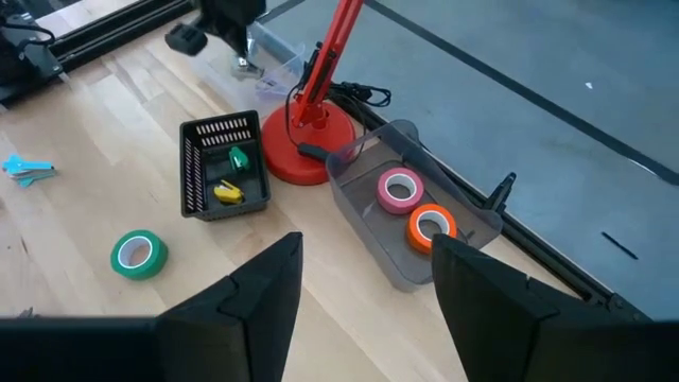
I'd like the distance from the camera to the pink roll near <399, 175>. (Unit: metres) 0.485 metres
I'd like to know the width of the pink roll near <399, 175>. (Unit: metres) 0.063 metres
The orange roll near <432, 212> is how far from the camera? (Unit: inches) 18.0 inches
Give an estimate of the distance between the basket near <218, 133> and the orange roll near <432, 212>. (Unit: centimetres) 33.6 centimetres
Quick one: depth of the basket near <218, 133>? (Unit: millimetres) 524 millimetres
